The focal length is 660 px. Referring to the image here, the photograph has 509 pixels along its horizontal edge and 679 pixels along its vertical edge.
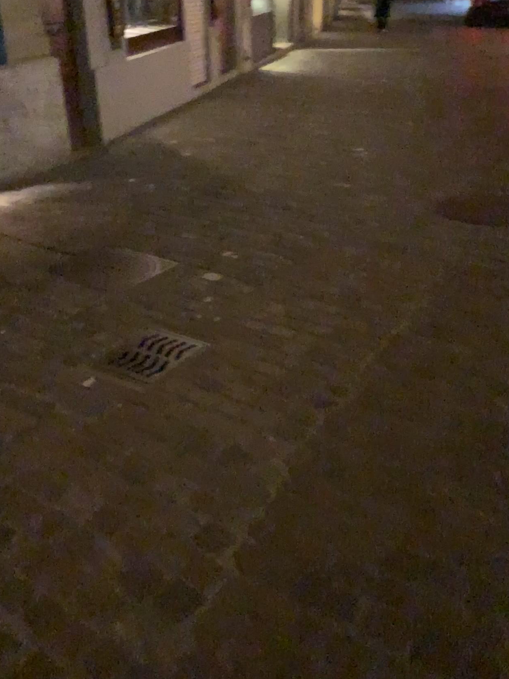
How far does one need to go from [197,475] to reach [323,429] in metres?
0.47

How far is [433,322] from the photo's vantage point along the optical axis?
288cm

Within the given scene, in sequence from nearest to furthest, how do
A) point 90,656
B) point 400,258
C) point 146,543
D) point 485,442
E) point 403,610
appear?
1. point 90,656
2. point 403,610
3. point 146,543
4. point 485,442
5. point 400,258

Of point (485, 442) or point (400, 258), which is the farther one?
point (400, 258)

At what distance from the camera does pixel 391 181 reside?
4987 mm

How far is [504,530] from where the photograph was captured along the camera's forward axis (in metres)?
1.77

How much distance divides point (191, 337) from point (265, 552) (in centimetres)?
126

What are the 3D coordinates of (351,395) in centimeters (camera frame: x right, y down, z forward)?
(35, 20, 238)

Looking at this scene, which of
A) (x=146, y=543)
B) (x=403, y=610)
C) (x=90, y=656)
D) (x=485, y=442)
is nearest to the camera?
(x=90, y=656)

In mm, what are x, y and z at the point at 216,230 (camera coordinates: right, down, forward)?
(-235, -670, 4023)

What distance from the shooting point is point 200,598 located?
160cm

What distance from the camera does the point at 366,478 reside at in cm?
198

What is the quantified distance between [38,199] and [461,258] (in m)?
2.81

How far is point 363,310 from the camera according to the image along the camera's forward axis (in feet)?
9.90

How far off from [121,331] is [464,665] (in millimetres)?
1928

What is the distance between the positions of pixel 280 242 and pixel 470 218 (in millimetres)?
1290

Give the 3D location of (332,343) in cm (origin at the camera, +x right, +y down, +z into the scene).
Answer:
(33, 2, 273)

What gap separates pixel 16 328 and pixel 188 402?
993mm

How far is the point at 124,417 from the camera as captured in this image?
228 centimetres

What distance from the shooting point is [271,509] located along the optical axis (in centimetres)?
187

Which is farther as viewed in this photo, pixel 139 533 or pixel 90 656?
pixel 139 533

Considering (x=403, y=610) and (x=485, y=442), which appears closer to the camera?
(x=403, y=610)

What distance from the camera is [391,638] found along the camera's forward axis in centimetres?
149
